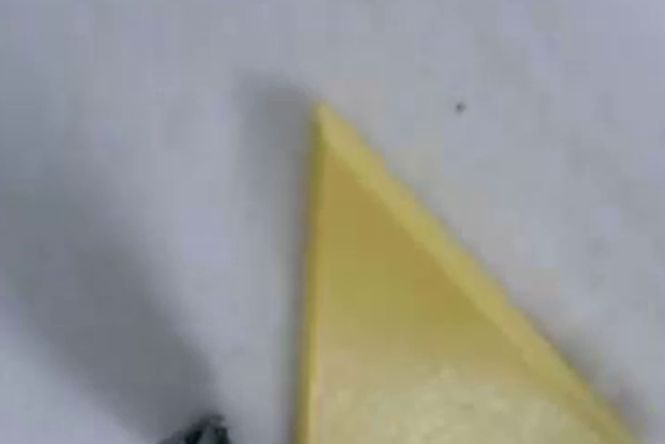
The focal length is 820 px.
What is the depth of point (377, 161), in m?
0.094
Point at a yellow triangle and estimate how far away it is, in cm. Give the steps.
Location: (433, 426)
Edge pixels: (296, 397), (617, 412)
Span in the image = sqrt((617 - 296)^2 + (412 - 397)^2) = 321 px
Actual span ≈ 4.3 cm
Depth = focal length * actual span / span in the image = 820 * 4.3 / 321 = 11.0 cm
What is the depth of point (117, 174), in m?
0.096
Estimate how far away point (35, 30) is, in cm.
8.8
